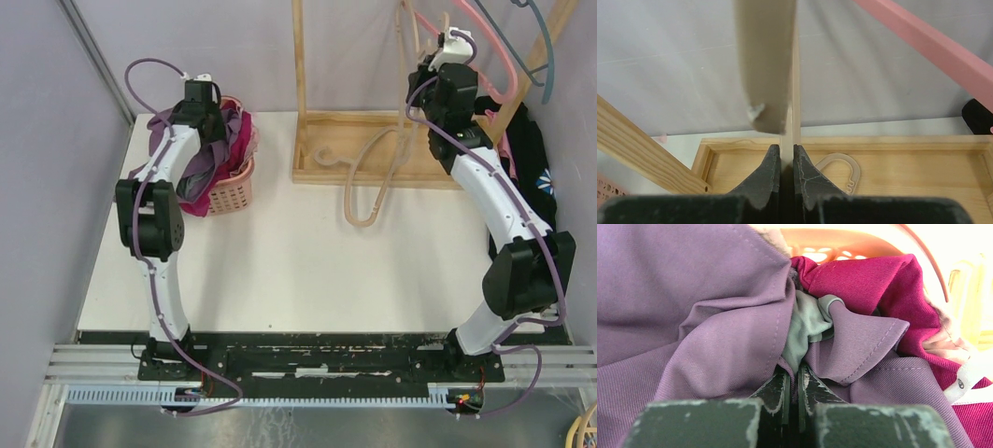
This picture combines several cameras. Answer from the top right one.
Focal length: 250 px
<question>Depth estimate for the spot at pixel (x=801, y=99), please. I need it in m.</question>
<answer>Looks like 0.506 m.</answer>
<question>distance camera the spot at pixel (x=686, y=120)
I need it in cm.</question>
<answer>The depth is 57.7 cm.</answer>
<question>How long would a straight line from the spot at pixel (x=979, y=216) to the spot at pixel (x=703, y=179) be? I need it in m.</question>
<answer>It comes to 0.502 m.</answer>
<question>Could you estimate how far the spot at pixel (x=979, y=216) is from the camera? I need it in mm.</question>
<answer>Its depth is about 401 mm.</answer>
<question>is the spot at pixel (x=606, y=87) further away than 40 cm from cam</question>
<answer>yes</answer>
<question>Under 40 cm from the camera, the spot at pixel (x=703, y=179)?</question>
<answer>no</answer>
